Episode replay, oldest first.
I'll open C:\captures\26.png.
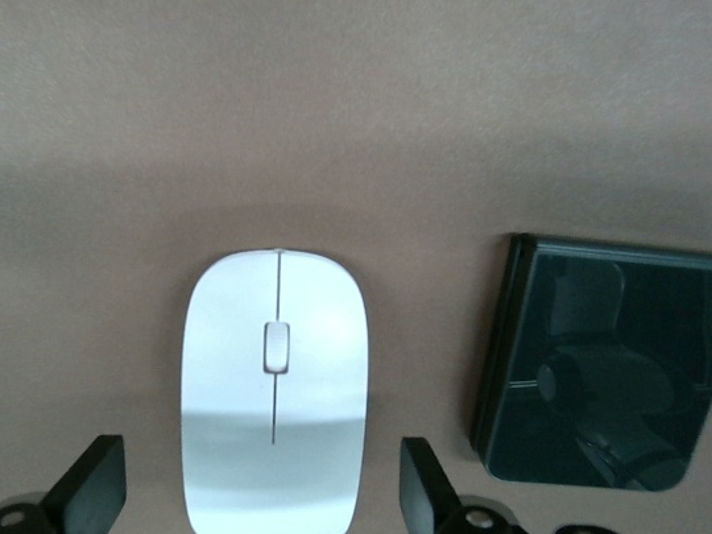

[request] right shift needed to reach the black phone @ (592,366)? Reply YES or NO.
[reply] YES
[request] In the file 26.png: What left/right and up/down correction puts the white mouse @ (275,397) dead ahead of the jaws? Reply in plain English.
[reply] Getting the TCP in line with the white mouse @ (275,397) takes 0.5 cm to the right and 2.8 cm up.
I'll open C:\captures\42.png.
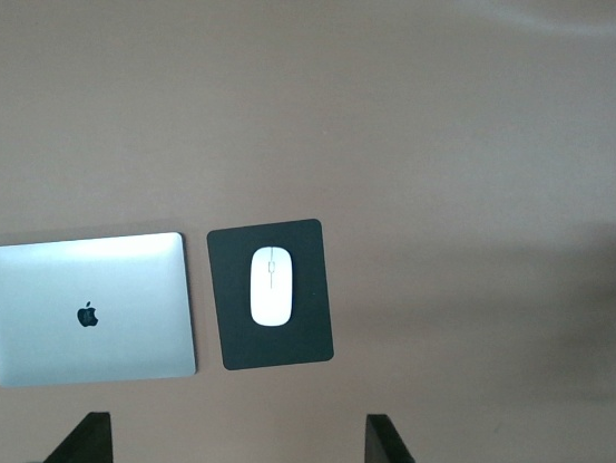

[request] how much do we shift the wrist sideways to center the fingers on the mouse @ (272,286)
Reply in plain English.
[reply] The side-to-side move that centers the gripper on the mouse @ (272,286) is 1.9 cm to the right.
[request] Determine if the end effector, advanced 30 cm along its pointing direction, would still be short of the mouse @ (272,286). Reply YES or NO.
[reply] YES
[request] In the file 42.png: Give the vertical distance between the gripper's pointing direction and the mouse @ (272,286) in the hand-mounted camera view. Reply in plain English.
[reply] In the wrist view, the vertical jog that puts the tool tip in line with the mouse @ (272,286) is 0.4 cm up.
